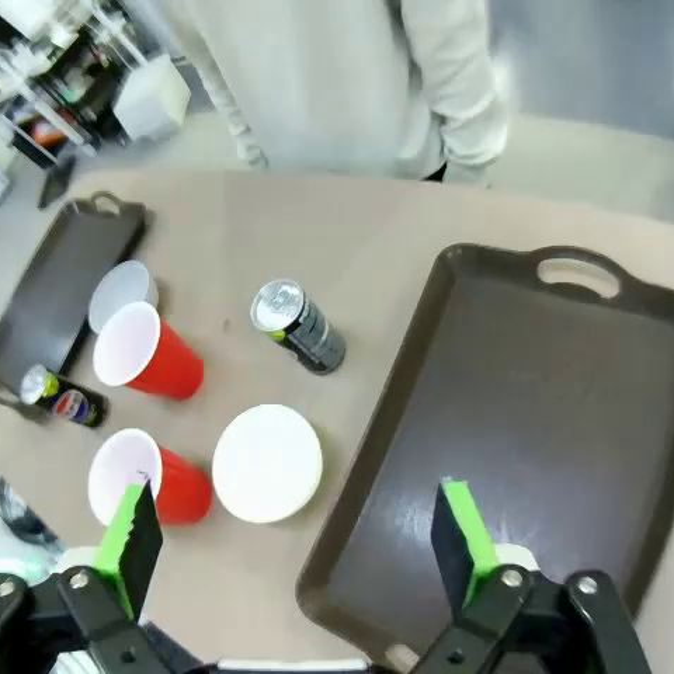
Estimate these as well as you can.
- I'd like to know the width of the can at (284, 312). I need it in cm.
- Just about 4.6 cm.
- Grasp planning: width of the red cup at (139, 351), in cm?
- Approximately 8.4 cm.
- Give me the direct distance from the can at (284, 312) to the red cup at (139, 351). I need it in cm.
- That's roughly 19.1 cm.
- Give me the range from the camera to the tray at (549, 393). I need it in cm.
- Around 41.3 cm.
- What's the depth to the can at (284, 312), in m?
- Somewhere near 0.445 m.
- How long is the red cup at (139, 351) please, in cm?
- I make the red cup at (139, 351) about 12.5 cm.
